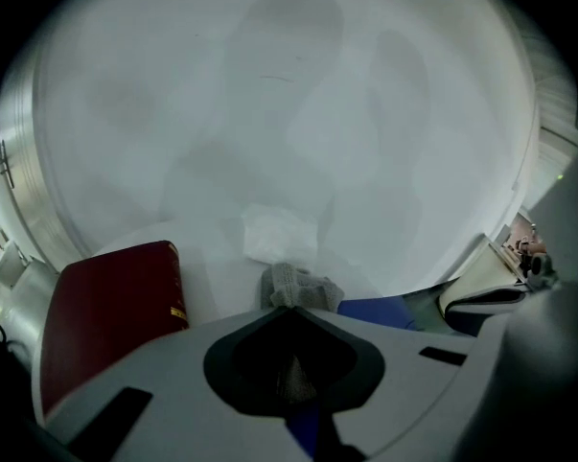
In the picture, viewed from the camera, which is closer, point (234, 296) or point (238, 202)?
point (234, 296)

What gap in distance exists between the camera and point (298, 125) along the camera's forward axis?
0.25 m

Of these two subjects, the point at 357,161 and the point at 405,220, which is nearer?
the point at 357,161

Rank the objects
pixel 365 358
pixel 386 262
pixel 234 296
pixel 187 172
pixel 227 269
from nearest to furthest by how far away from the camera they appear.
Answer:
pixel 365 358, pixel 234 296, pixel 227 269, pixel 187 172, pixel 386 262

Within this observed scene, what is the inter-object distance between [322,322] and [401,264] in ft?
1.55

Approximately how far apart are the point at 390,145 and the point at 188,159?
1.511 ft

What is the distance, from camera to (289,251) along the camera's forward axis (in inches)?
7.47

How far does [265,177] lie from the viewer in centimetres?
30.1

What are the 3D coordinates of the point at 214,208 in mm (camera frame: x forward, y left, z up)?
(323, 180, 55)

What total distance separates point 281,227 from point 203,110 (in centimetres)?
27.0

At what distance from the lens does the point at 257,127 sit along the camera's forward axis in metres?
0.24

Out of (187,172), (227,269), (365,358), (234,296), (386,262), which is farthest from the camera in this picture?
(386,262)

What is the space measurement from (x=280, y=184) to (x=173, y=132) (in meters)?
0.26

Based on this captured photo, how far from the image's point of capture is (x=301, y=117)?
238 mm

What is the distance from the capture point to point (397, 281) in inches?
14.27

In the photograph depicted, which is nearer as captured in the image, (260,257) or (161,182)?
(260,257)

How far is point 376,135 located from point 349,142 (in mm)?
71

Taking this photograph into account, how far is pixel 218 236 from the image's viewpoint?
0.22 m

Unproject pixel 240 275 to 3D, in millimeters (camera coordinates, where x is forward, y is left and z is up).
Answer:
(174, 62, -57)

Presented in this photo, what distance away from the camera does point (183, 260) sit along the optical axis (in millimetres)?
170

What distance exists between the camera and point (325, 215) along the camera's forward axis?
0.38 meters

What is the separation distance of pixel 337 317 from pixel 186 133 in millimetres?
371

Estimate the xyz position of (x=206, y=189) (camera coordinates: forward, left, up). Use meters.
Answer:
(0.295, 0.186, 0.095)
